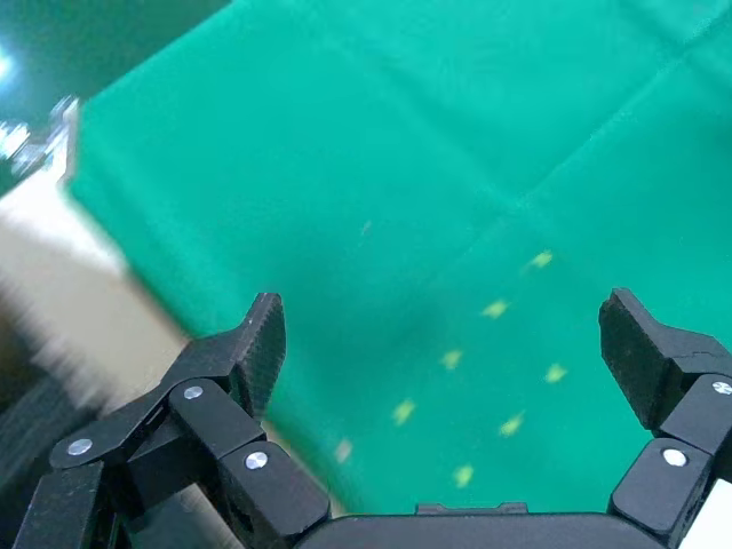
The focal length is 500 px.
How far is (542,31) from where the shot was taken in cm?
49.7

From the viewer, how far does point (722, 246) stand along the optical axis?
0.467 m

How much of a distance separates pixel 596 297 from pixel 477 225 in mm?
133

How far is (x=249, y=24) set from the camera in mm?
484

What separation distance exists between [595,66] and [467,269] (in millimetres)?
257

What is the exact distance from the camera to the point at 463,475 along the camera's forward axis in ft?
1.411

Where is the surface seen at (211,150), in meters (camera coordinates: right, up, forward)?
(-0.140, 0.113, 0.468)

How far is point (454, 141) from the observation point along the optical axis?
0.477 metres

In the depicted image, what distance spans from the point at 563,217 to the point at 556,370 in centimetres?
14.6

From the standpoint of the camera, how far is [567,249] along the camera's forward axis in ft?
1.519

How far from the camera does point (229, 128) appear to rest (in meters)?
0.471

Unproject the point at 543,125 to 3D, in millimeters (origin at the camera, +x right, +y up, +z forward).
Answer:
(177, 149, 482)

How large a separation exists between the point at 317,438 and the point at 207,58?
36.3 centimetres

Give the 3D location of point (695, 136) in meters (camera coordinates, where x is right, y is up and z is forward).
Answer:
(0.342, 0.144, 0.486)

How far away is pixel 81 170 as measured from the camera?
469 millimetres

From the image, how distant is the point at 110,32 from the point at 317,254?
29.7 cm

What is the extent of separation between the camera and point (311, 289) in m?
0.454

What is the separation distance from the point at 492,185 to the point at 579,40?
0.188 meters
